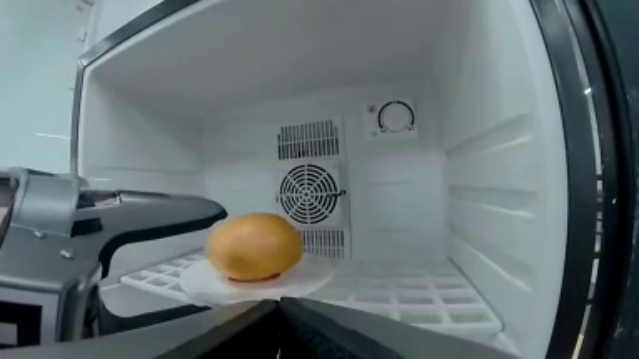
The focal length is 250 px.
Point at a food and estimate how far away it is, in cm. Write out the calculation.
Pixel: (249, 247)
Endpoints: (254, 214), (254, 281)
Size in pixels = 281 − 214 = 67 px
Actual size ≈ 6.2 cm
Depth = focal length × actual size ÷ size in pixels = 250 × 6.2 ÷ 67 = 23.1 cm
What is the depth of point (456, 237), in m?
0.231
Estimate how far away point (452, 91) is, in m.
0.209
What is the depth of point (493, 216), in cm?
14.9
